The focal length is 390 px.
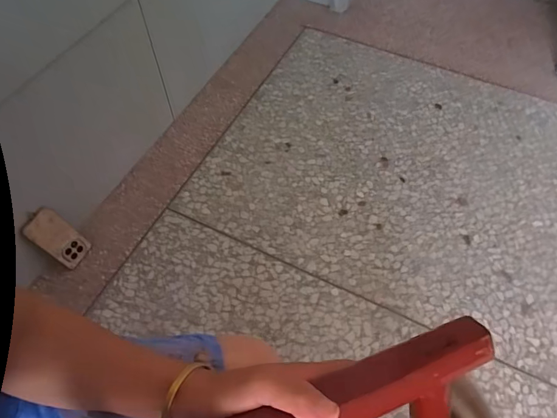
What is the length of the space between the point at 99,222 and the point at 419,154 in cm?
95.5

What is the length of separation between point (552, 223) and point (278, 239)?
2.462ft

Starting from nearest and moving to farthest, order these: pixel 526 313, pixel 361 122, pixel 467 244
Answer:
pixel 526 313, pixel 467 244, pixel 361 122

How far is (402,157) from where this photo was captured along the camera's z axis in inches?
46.24

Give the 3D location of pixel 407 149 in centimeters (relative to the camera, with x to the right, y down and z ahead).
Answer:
(39.7, -18.2, 119.2)

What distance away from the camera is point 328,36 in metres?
1.586

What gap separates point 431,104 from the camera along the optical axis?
131.1 cm

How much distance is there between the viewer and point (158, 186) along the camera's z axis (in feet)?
3.773

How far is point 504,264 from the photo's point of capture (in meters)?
1.006

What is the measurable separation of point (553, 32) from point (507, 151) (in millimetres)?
636

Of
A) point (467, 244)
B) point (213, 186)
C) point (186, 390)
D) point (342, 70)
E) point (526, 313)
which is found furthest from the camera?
point (342, 70)

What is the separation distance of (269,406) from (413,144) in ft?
3.544

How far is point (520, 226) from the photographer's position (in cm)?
105.3

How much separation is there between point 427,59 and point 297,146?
64.2 centimetres

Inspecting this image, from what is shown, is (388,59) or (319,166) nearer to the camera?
(319,166)

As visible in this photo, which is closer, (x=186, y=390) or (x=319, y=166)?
(x=186, y=390)

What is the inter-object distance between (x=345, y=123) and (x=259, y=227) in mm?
472

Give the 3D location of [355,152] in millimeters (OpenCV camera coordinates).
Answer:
(236, -174, 1187)

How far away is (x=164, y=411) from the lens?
1.012 ft

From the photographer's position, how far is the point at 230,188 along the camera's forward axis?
1132 mm

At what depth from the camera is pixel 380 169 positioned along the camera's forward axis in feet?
3.760

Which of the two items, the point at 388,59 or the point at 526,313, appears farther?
the point at 388,59

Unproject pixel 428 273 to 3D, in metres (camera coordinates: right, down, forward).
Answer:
(0.387, 0.167, 0.997)
